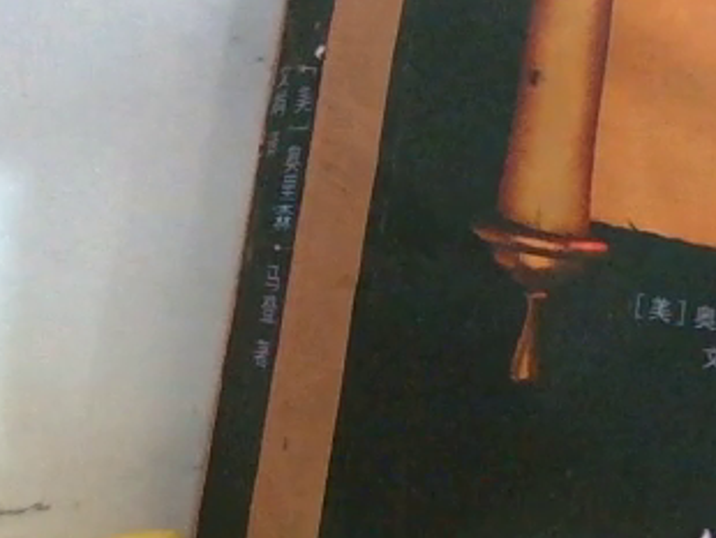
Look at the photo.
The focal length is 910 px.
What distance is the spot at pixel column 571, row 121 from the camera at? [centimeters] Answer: 10.1 cm
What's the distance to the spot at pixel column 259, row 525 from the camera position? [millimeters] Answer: 90 mm
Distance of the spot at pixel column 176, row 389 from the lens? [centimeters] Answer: 9.8 cm
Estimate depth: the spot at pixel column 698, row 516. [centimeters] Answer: 9.9 cm
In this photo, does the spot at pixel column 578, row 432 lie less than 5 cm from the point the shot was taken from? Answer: nope
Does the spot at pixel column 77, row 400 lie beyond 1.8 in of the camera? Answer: yep
